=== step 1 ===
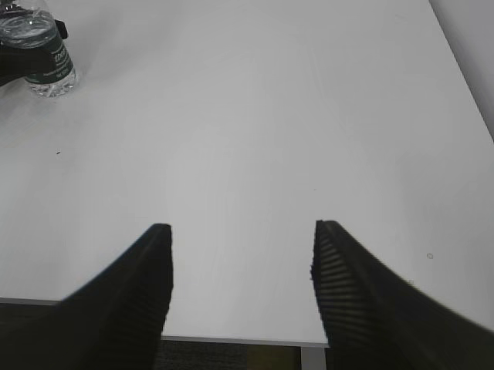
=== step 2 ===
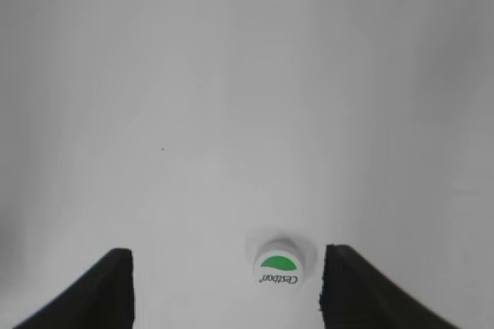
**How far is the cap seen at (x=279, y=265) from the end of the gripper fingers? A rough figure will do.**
14 centimeters

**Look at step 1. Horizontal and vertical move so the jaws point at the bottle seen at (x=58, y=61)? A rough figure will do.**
Left 22 centimeters, up 0 centimeters

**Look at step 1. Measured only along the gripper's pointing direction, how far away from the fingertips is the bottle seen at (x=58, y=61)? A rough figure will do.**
39 centimeters

